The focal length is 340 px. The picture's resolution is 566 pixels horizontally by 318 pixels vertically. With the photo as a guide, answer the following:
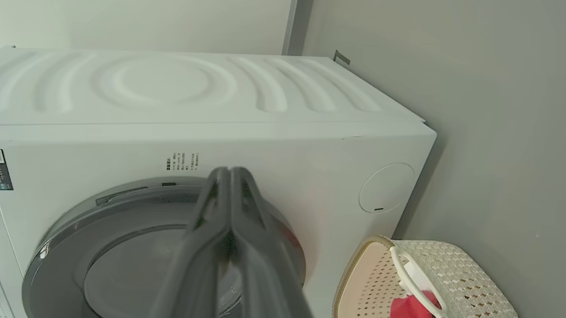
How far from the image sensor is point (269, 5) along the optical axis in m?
0.94

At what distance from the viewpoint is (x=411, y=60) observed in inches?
27.18

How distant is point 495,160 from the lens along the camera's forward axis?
0.54 metres

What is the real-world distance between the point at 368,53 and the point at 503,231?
0.46 meters

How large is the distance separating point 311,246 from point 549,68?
1.287ft

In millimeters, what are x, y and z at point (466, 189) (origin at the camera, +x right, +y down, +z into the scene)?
(278, 49, 578)

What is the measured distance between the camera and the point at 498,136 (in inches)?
21.20

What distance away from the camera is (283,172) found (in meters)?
0.50

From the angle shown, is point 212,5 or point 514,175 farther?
point 212,5

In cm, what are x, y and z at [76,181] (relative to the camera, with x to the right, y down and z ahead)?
(-27.4, 2.9, 41.2)

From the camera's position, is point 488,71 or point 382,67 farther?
point 382,67

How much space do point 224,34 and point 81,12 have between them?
0.38 meters

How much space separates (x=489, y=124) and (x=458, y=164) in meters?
0.08

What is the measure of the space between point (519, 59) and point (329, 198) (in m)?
0.31

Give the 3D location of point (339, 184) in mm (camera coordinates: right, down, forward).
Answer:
(83, 39, 541)

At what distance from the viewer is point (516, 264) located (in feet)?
1.63

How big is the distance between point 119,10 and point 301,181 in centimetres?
68.6

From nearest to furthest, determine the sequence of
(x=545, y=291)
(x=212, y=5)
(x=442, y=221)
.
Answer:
1. (x=545, y=291)
2. (x=442, y=221)
3. (x=212, y=5)

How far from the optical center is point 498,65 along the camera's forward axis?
535 millimetres

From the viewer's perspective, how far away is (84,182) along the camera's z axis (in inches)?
16.35

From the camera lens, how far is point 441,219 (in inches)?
24.26

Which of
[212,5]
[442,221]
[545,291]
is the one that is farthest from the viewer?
[212,5]

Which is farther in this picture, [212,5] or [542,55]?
[212,5]
